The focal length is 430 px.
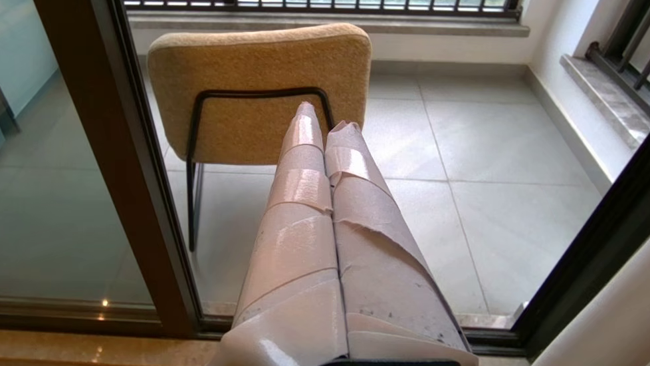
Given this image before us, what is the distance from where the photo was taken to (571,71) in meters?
1.919

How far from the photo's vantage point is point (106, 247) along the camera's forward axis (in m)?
1.010

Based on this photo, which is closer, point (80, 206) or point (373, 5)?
point (80, 206)

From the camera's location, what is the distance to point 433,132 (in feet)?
6.832

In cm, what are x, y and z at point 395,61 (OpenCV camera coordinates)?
(38.2, -66.6, 240.7)

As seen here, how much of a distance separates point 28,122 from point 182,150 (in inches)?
21.02

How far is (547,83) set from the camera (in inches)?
85.17

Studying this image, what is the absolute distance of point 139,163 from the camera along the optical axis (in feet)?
2.581

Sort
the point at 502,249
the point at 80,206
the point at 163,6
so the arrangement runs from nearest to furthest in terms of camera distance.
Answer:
the point at 80,206
the point at 502,249
the point at 163,6

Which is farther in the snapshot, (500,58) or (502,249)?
(500,58)

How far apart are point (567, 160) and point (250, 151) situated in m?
1.461

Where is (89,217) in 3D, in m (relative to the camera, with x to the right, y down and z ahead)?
(-0.533, 0.078, 0.928)

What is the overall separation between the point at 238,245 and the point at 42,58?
109.3 centimetres

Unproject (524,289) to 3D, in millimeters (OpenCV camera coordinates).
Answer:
(666, 359, 1517)

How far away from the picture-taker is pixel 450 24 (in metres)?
2.255

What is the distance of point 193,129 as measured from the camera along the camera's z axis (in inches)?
46.93

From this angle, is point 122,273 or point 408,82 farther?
point 408,82

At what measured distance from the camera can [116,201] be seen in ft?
2.811

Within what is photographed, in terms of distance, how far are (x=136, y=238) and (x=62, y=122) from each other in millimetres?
319

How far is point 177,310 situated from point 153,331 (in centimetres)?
17.3

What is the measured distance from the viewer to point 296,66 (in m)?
1.055

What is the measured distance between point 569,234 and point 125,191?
61.77 inches

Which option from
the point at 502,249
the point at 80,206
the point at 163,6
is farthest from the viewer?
the point at 163,6
